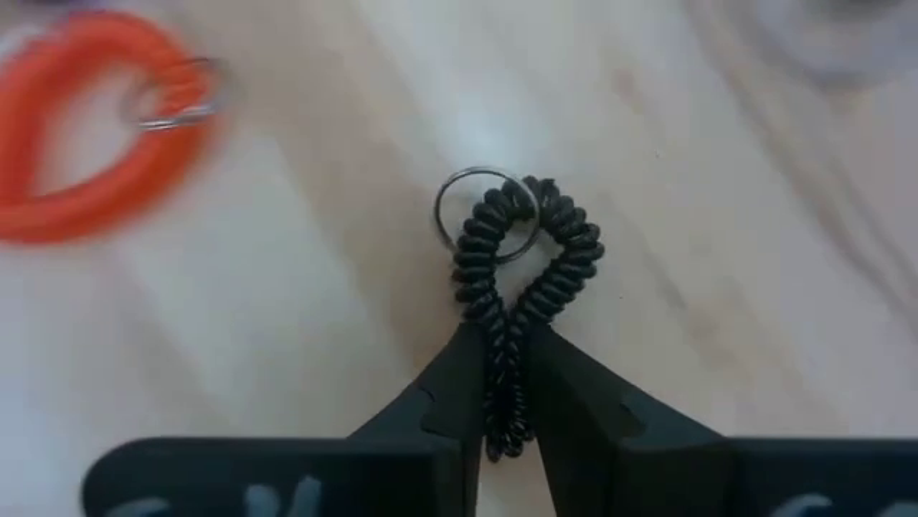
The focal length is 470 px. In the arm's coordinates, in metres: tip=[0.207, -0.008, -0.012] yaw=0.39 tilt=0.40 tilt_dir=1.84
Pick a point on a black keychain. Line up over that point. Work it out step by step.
Black keychain: pixel (511, 387)
Spot straight below the gripper: (505, 340)
Offset right in the image ~ 0.001 m
Offset up in the image ~ -0.010 m
Image right, in the arm's axes = (cos(yaw), sin(yaw)) = (cos(0.39), sin(0.39)) = (0.925, 0.380)
Image up, in the arm's axes = (-sin(yaw), cos(yaw)) = (-0.380, 0.925)
Move = offset right * image right + offset up * image up = 0.001 * (0.925, 0.380) + (-0.010) * (-0.380, 0.925) = (0.005, -0.009) m
New position = tip + move = (0.207, -0.008) + (0.005, -0.009) = (0.212, -0.017) m
Length of the move = sqrt(0.005**2 + (-0.009)**2) = 0.010 m
Lined up to begin with (within 0.02 m)? 0.010 < 0.02, so yes
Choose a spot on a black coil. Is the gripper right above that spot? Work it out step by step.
Black coil: pixel (505, 325)
Spot straight below the gripper: (505, 340)
Offset right in the image ~ -0.001 m
Offset up in the image ~ 0.004 m
Image right, in the arm's axes = (cos(yaw), sin(yaw)) = (cos(0.39), sin(0.39)) = (0.925, 0.380)
Image up, in the arm's axes = (-sin(yaw), cos(yaw)) = (-0.380, 0.925)
Move = offset right * image right + offset up * image up = -0.001 * (0.925, 0.380) + 0.004 * (-0.380, 0.925) = (-0.002, 0.003) m
New position = tip + move = (0.207, -0.008) + (-0.002, 0.003) = (0.205, -0.005) m
Length of the move = sqrt((-0.002)**2 + 0.003**2) = 0.004 m
Lined up (within 0.02 m)? 0.004 < 0.02, so yes
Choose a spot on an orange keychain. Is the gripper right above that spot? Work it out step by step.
Orange keychain: pixel (103, 38)
Spot straight below the gripper: (505, 340)
Offset right in the image ~ -0.093 m
Offset up in the image ~ 0.069 m
Image right, in the arm's axes = (cos(yaw), sin(yaw)) = (cos(0.39), sin(0.39)) = (0.925, 0.380)
Image up, in the arm's axes = (-sin(yaw), cos(yaw)) = (-0.380, 0.925)
Move = offset right * image right + offset up * image up = -0.093 * (0.925, 0.380) + 0.069 * (-0.380, 0.925) = (-0.112, 0.028) m
New position = tip + move = (0.207, -0.008) + (-0.112, 0.028) = (0.095, 0.020) m
Length of the move = sqrt((-0.112)**2 + 0.028**2) = 0.115 m
Lined up (within 0.02 m)? 0.115 >= 0.02, so no
